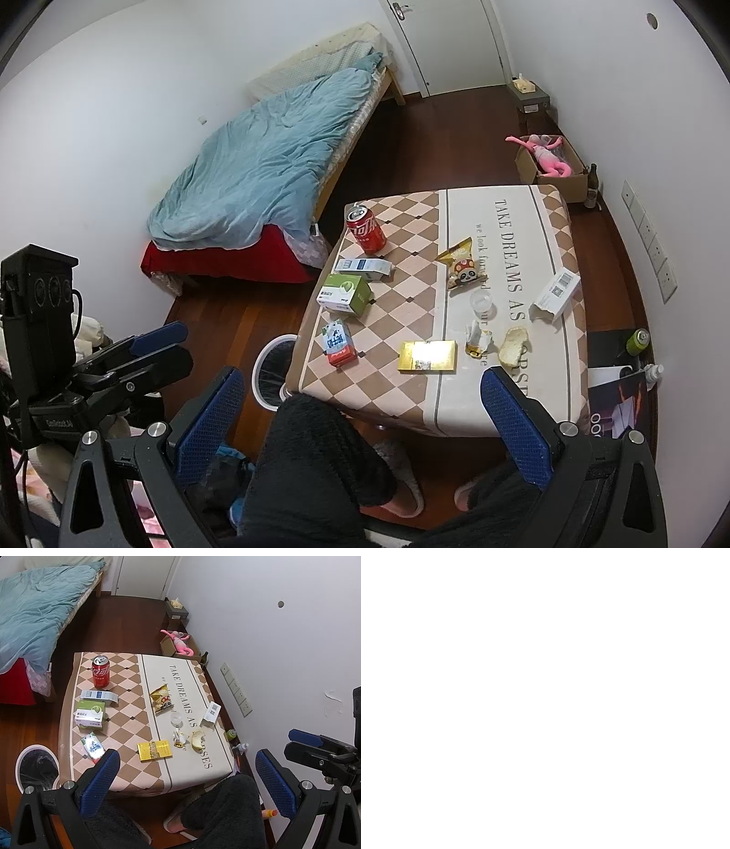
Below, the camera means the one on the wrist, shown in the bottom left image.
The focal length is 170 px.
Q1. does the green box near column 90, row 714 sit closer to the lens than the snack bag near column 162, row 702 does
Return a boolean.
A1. True

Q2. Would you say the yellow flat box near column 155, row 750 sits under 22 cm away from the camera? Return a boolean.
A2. False

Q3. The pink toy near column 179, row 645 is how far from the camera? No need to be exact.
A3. About 135 cm.

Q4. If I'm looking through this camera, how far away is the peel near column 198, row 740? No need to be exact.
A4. 60 cm or so.

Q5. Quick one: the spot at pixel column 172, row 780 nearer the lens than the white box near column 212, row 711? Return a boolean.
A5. True

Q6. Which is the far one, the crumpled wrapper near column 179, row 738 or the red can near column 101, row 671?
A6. The crumpled wrapper, by depth.

